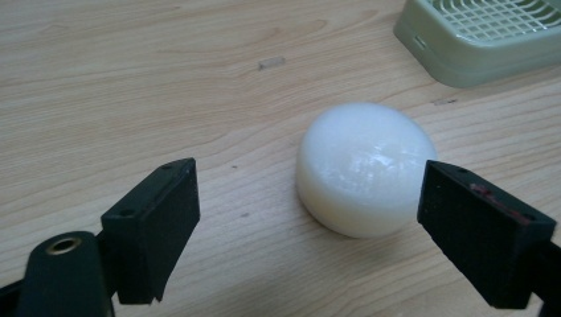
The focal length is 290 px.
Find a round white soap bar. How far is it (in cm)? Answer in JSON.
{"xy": [367, 148], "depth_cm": 12.9}
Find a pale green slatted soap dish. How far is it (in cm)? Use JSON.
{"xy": [478, 41], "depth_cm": 18.1}
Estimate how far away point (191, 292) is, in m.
0.13
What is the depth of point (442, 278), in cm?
13.5
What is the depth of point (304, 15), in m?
0.25
